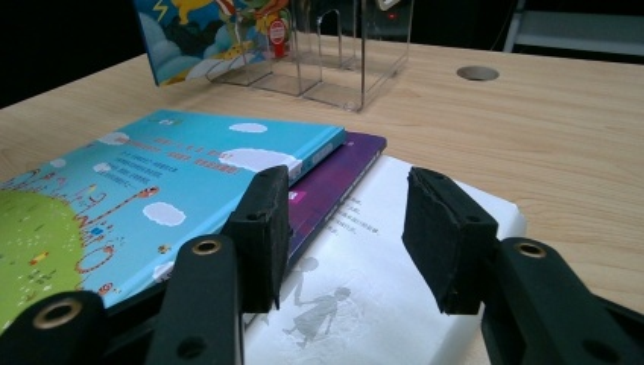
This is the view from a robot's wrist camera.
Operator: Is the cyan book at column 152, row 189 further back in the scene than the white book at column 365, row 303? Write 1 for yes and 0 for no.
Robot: 1
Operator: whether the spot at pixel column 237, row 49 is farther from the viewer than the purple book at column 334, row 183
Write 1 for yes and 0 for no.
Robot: 1
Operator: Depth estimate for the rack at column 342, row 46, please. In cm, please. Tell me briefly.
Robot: About 43.9 centimetres from the camera.
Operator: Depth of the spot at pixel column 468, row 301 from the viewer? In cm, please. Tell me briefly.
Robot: Approximately 7.8 centimetres.
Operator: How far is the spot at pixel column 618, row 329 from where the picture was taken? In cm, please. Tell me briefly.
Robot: About 4.9 centimetres from the camera.
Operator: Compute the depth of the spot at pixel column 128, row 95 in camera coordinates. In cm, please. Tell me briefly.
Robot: Approximately 45.1 centimetres.
